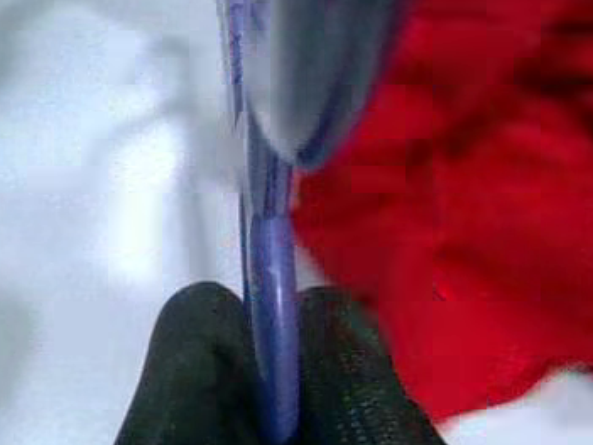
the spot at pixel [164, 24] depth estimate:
22.4 centimetres
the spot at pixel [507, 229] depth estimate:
20.7 centimetres
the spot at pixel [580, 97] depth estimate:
23.8 centimetres
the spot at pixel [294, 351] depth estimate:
7.0 centimetres
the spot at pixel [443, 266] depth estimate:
20.1 centimetres
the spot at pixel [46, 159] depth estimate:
18.1 centimetres
